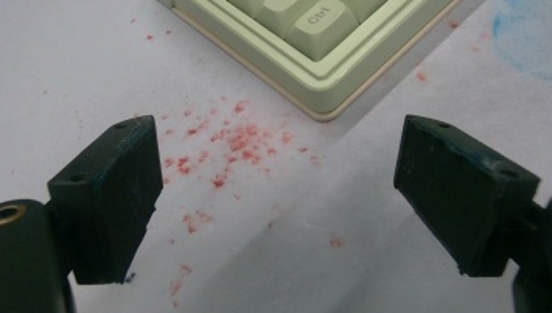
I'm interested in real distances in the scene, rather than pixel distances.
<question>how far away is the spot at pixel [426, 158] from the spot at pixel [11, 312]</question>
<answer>~10.1 centimeters</answer>
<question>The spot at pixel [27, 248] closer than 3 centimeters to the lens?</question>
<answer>no</answer>
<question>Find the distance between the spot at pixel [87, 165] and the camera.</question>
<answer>~7.6 centimeters</answer>
